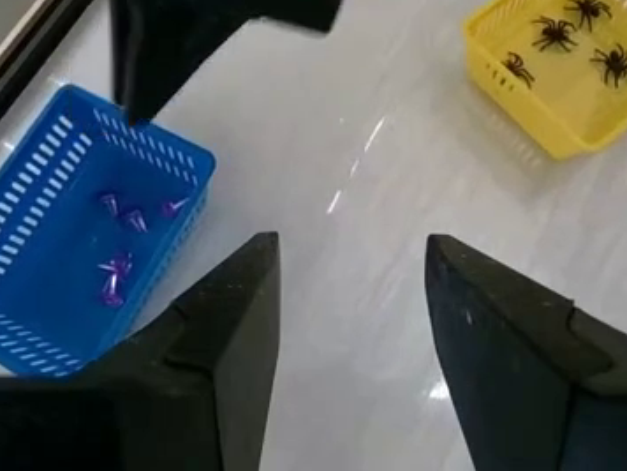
(1) Which way should the black toy spider located at (x=589, y=6) slide to reach the farther side edge of the photo, right or left?
Solution: left
(2) Going by the picture, should the black toy spider located at (x=589, y=6) be shifted left or right to make it less off-centre?
Solution: left
(3) If the goal is to get the blue basket located at (x=9, y=286) farther from the photo's vertical midline, should I tap its left or right side?
Solution: right
